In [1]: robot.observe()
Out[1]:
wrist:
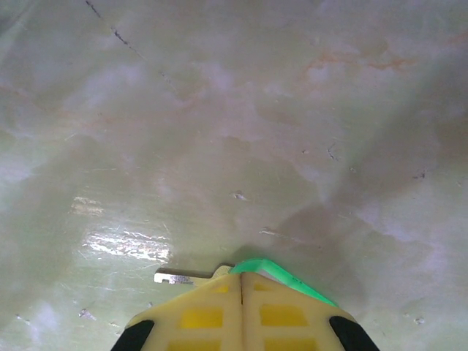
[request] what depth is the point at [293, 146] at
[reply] 0.096 m.
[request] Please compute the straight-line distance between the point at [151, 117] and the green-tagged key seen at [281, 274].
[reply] 0.071 m.
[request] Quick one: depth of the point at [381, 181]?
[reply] 0.097 m.
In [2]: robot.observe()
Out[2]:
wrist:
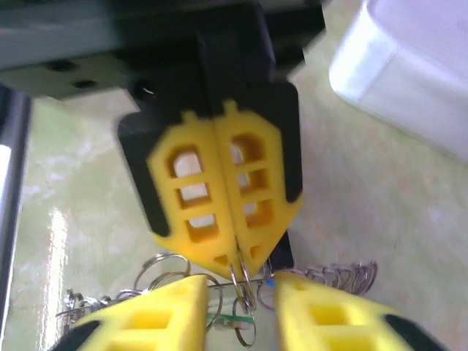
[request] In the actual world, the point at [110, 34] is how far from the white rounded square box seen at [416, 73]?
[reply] 0.328 m.
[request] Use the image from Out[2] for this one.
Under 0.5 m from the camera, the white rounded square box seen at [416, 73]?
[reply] Yes.
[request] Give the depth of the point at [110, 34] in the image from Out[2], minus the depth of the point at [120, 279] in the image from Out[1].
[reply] -0.035 m.
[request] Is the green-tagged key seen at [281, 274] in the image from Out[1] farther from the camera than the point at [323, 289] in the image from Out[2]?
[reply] Yes.
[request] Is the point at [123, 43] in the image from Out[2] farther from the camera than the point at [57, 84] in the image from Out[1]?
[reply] No.
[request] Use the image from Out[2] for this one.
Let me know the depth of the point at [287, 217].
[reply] 0.097 m.
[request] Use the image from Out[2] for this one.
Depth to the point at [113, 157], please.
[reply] 0.270 m.
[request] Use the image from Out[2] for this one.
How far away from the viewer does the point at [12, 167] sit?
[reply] 0.250 m.
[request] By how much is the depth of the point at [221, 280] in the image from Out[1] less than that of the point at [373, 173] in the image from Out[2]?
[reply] 0.231 m.
